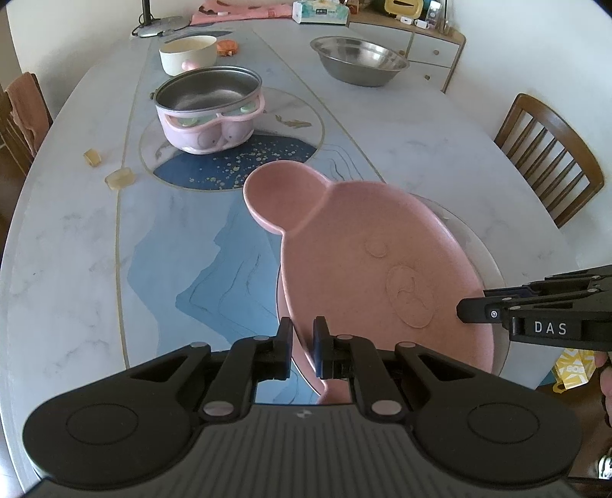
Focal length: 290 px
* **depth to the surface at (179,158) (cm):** 30
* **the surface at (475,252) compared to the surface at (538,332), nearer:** surface at (538,332)
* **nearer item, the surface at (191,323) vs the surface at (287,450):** surface at (287,450)
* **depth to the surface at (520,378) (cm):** 20
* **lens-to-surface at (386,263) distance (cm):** 19
